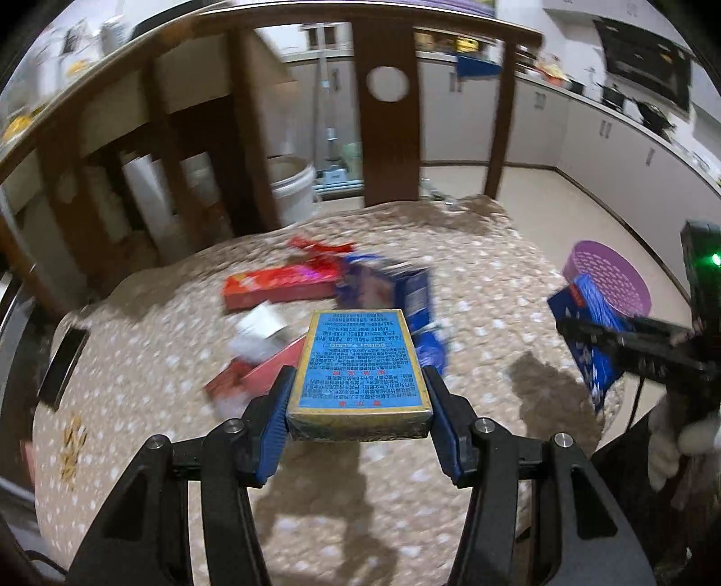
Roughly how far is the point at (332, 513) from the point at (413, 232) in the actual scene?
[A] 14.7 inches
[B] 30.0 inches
A
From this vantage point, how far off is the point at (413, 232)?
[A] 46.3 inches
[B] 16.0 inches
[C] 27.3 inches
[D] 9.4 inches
B
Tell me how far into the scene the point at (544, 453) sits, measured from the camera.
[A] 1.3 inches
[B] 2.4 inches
B
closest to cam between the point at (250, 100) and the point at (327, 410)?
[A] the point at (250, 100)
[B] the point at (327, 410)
B
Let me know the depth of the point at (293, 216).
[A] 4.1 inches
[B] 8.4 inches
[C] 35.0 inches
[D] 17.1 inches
C
